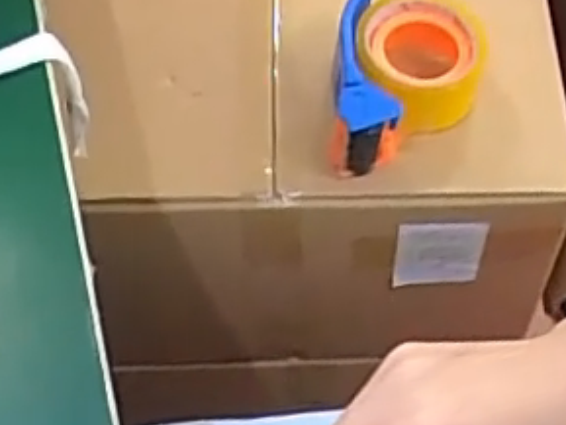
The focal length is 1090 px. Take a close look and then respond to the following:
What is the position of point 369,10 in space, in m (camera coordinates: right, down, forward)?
(0.061, -0.142, 0.767)

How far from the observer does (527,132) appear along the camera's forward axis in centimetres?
83.7

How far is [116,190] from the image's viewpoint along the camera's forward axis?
29.61 inches

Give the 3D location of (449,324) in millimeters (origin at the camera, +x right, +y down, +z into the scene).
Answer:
(140, 94, 906)

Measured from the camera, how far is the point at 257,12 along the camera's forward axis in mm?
833

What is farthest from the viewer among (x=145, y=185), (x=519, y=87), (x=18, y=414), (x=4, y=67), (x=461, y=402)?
(x=519, y=87)

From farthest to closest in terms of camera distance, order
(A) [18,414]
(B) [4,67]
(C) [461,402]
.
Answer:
(B) [4,67] → (A) [18,414] → (C) [461,402]

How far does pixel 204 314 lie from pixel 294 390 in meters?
0.149

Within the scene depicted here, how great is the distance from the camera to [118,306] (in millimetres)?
883

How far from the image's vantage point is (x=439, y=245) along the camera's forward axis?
0.801 meters

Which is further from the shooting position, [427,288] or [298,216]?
[427,288]

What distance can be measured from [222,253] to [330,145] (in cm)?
13.3

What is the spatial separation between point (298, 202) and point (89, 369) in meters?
0.301

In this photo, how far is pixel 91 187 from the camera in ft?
2.457

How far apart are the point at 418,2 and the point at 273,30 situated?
11.6 centimetres

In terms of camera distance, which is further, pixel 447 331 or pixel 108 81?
pixel 447 331

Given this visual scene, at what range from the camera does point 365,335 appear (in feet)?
3.062

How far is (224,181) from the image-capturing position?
764 mm

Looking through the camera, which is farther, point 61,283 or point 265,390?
point 265,390

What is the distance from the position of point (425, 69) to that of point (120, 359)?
1.230 ft

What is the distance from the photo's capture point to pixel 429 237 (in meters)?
0.793

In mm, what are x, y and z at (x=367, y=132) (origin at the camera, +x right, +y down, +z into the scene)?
(56, -54, 726)

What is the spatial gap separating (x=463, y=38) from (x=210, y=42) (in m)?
0.190
